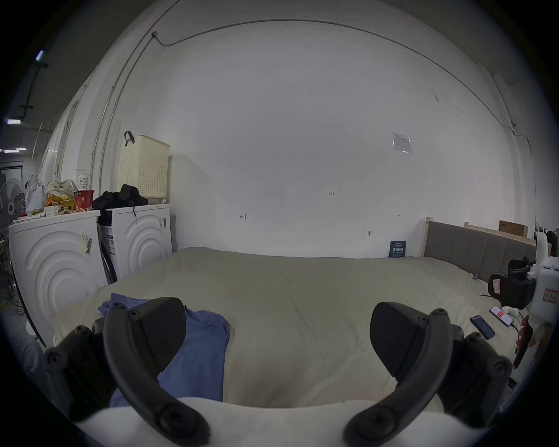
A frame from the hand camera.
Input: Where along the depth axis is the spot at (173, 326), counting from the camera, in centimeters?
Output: 6.6 cm, roughly.
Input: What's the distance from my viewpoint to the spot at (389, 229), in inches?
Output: I'd estimate 45.7 in.
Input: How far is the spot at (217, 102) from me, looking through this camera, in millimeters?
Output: The spot at (217, 102) sits about 1115 mm away.
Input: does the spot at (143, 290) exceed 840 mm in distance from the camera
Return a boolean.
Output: false
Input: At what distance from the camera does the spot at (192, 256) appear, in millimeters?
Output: Roughly 984 mm from the viewpoint.
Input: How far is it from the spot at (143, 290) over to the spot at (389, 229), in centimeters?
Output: roughly 162.6 cm
